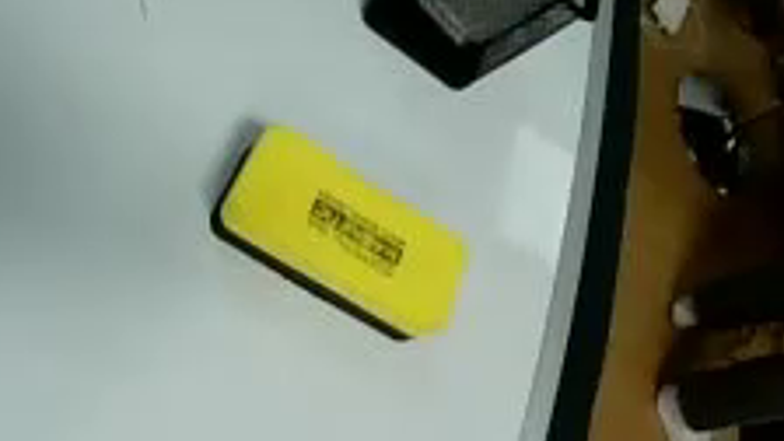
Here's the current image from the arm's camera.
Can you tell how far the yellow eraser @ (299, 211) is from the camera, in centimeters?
The yellow eraser @ (299, 211) is at a depth of 30.2 centimeters.

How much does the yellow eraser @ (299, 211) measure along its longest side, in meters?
The physical length of the yellow eraser @ (299, 211) comes to roughly 0.110 meters.

